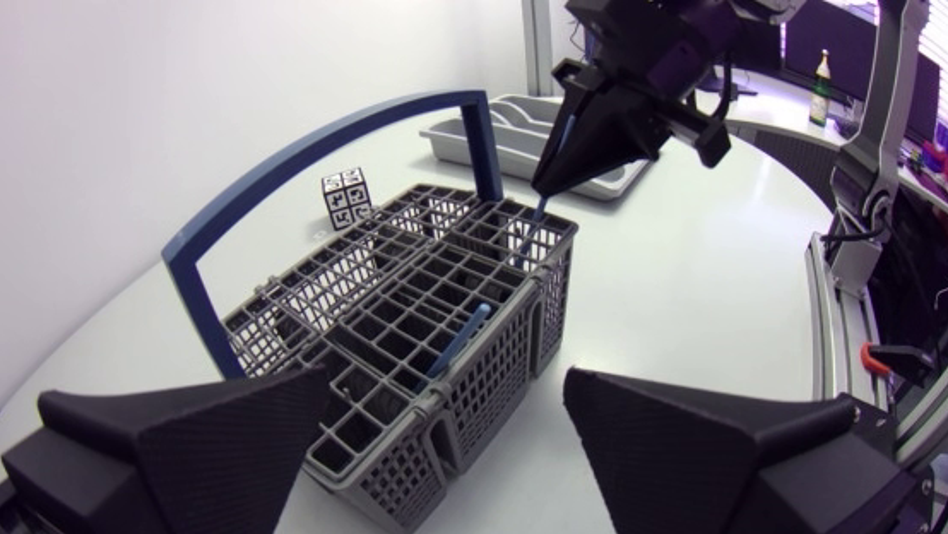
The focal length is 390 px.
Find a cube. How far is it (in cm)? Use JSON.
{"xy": [346, 194], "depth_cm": 49.8}
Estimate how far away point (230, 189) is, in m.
0.139
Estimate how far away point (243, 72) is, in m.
0.573
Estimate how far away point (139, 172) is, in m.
0.485
